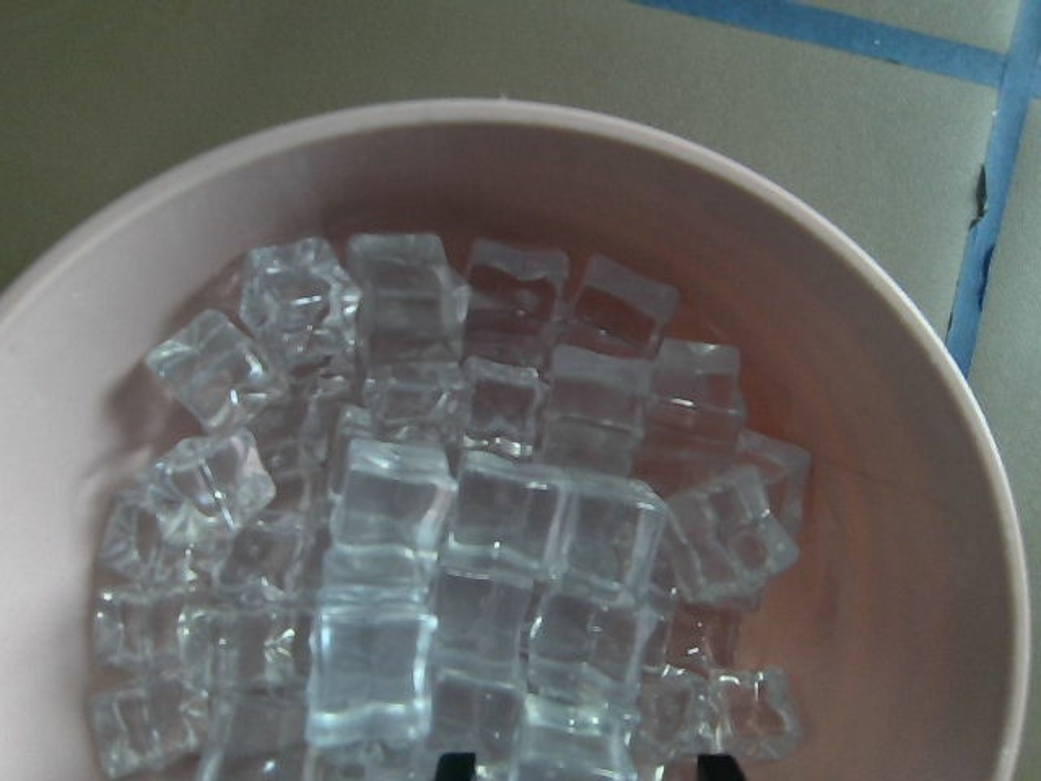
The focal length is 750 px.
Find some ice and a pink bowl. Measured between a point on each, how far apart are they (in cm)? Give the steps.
Ice: at (212, 365), depth ≈ 15.8 cm
Pink bowl: at (895, 627), depth ≈ 16.5 cm
Offset in the image plane ≈ 15.8 cm
Depth offset = 16.5 − 15.8 = 0.7 cm
Straight-line distance = √(offset in the image plane² + depth offset²) = √(15.8² + 0.7²) = 15.8 cm
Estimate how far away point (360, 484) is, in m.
0.159
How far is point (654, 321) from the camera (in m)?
0.174
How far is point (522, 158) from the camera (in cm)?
13.1
